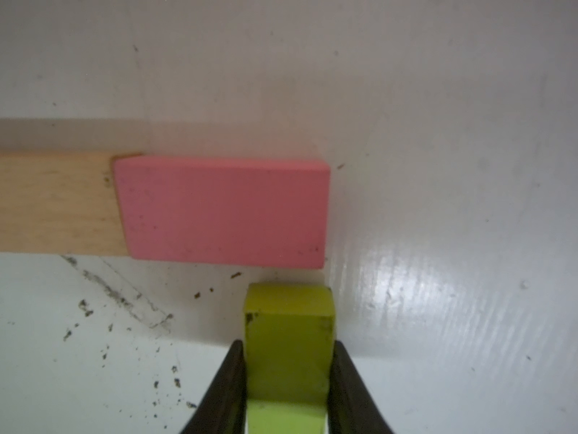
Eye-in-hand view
What is the full left/right, up/down, forward/back move of the jaws toward the pink block located at <224, 213>, in millimetres? Use a full sentence. Seen from the gripper's frame, the fingertips reach the pink block located at <224, 213> by moving 18 millimeters to the left, 58 millimeters up and 1 millimeter back.
Is the wood block located at <29, 203> located on the left relative to the gripper in this image? yes
What is the up/down distance the TCP must travel in the tool frame to align with the wood block located at <29, 203>, in millimetres? Use a full sentence. In tool coordinates, the vertical delta from the gripper's pointing axis to the wood block located at <29, 203> is 59 millimeters up.
what depth is the lime green block located at <289, 319> at
Report lengths in millimetres. Use a full sentence. The distance from the camera to the lime green block located at <289, 319> is 75 millimeters.
Where do I need to move, side to side and up and down, to be pointing at the lime green block located at <289, 319>, in millimetres? Use a full sentence. Lining up the fingers on the lime green block located at <289, 319> means moving them 0 millimeters to the right and 27 millimeters up.
